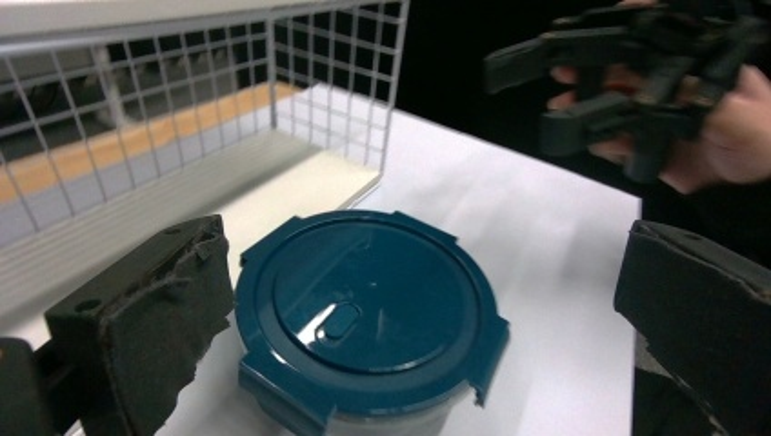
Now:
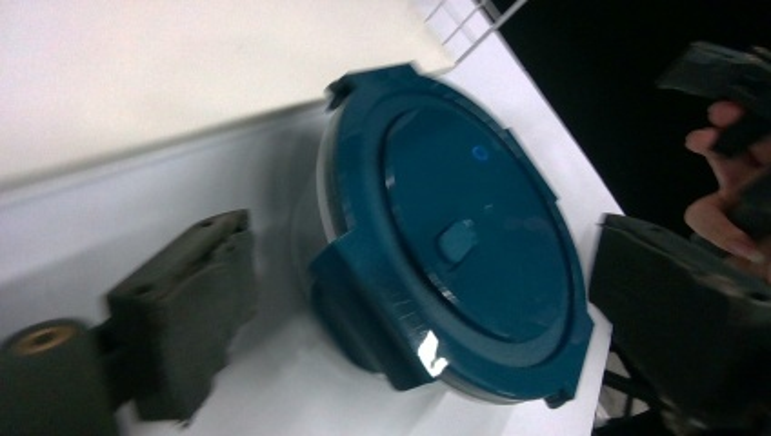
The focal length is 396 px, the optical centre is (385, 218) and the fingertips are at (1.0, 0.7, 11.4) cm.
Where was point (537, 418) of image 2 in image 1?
[555, 407]
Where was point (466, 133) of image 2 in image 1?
[349, 236]
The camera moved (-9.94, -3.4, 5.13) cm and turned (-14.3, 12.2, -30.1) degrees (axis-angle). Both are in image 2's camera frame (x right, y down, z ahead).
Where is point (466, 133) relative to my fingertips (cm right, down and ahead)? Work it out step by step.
Same point in image 1: (349, 236)
Lens distortion: small
With the camera's turn undone = (349, 236) rotated by (14.3, -12.2, 30.1) degrees = (285, 94)
Disparity in x = 285 − 466 = -181 px
Pixels from centre = 285 − 385 = -100 px
Depth = (focal length × move right − pixels from centre × move ahead) / disparity = (396 × (-9.94) − (-100) × 5.13) / (-181) = (-3936.24 − (-513)) / (-181) = -3423.24 / (-181) = 18.9 cm
Right of the camera = (x − centre x) × depth / focal length = (466 − 385) × 18.9 / 396 = 3.9 cm
Down from the camera = (y − centre y) × depth / focal length = (133 − 218) × 18.9 / 396 = -4.1 cm
From the fingertips = (right, down, depth) − fingertips = (3.9, -4.1, 18.9) − (1.0, 0.7, 11.4) = (2.9, -4.8, 7.5) cm
Between the fingers? no
